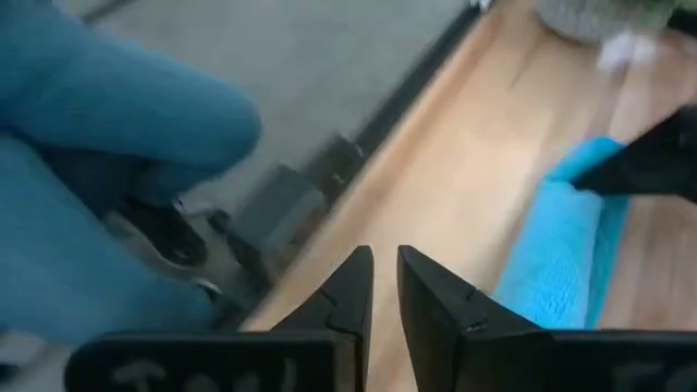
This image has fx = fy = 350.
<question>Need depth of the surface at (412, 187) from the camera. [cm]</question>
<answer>24.5</answer>
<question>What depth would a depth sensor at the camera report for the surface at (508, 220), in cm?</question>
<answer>24.2</answer>
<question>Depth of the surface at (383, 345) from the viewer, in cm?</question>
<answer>19.8</answer>
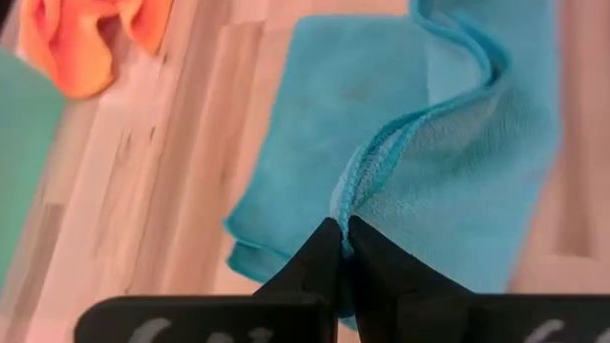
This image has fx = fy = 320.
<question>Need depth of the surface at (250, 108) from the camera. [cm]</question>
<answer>25.8</answer>
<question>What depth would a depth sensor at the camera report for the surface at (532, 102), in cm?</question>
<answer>18.8</answer>
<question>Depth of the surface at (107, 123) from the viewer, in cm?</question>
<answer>31.1</answer>
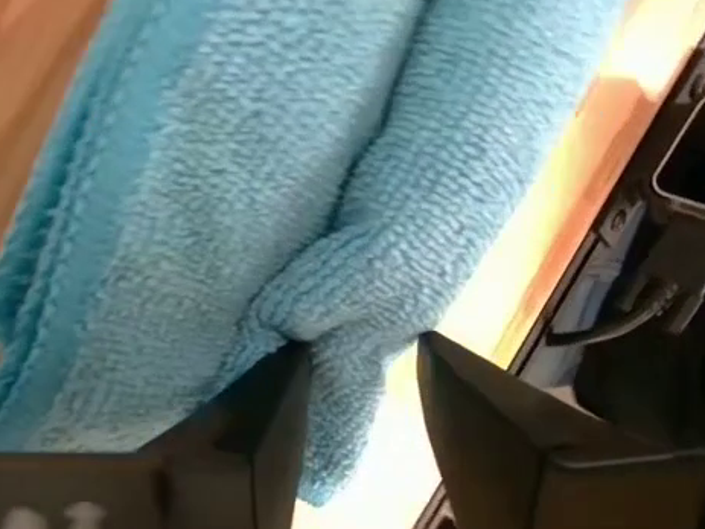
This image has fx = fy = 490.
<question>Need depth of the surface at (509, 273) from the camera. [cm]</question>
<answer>15.7</answer>
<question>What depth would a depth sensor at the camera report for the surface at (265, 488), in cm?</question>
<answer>6.3</answer>
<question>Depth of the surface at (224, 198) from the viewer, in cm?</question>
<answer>7.6</answer>
